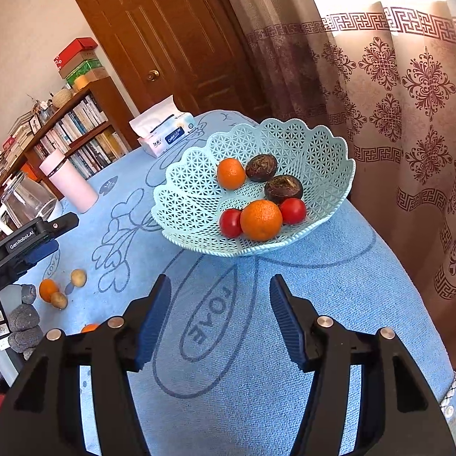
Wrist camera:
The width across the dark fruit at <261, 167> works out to 40 millimetres.
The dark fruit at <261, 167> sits 257 millimetres from the camera.
